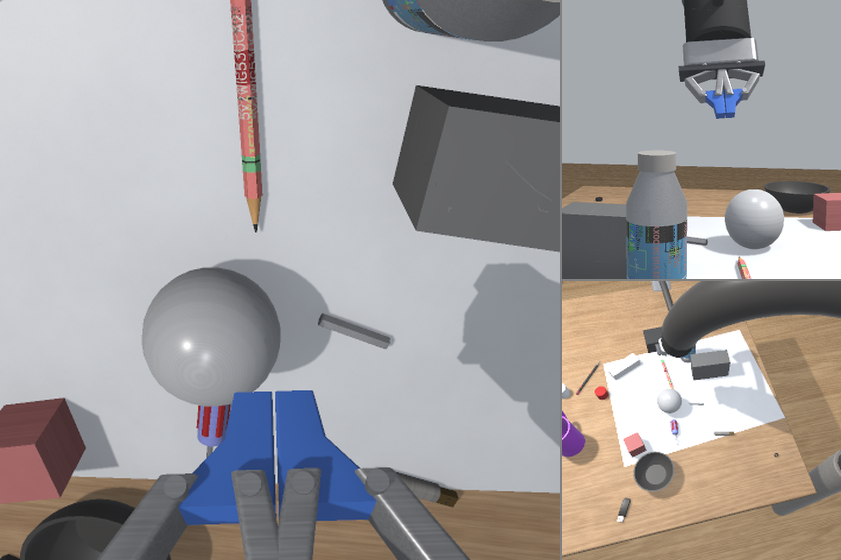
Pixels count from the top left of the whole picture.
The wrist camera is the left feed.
> Is the block at pixel column 525, row 174 positioned to the left or right of the gripper in this frame? Format: JSON
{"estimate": "right"}
> Estimate the left/right move needed to align the gripper with the pencil. Use centimeters. Format: JSON Positive means right.
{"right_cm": -0.7}
> how much distance between gripper fingers and the driver bit at pixel column 353, row 331
Use centimeters. Format: JSON
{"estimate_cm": 16.4}
> How far do the fingertips need to slide left or right to match up with the plug at pixel column 429, row 490? Use centimeters. Format: JSON Count right as positive.
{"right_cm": 9.8}
> Relative to the hand, does the bowl fall on the left or right? Format: JSON
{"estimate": "left"}
> In gripper-forward terms, how far away is the screwdriver at pixel column 213, row 424 from the tips? Use centimeters. Format: JSON
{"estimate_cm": 7.0}
> What's the lateral misalignment of the screwdriver at pixel column 213, row 424 relative to the jaws? Use centimeters. Format: JSON Count right as positive.
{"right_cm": -3.1}
